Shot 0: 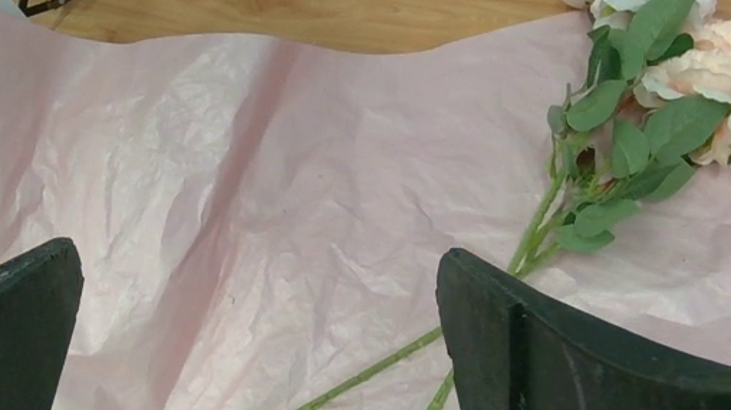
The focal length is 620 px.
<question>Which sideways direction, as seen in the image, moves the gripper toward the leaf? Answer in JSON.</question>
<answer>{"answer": "right"}</answer>
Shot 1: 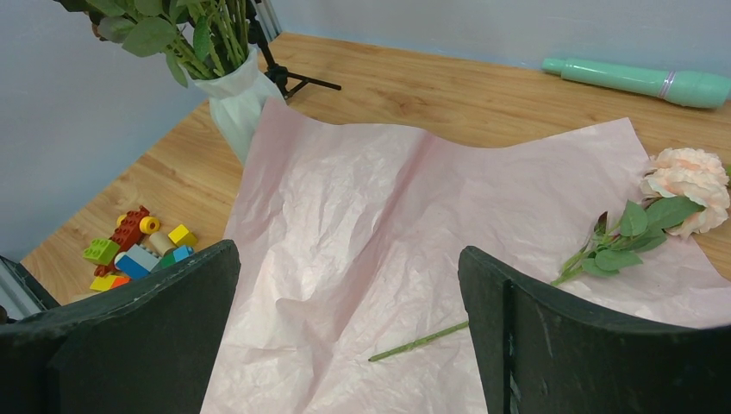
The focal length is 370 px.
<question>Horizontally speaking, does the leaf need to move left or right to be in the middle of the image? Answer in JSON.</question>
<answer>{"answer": "right"}</answer>
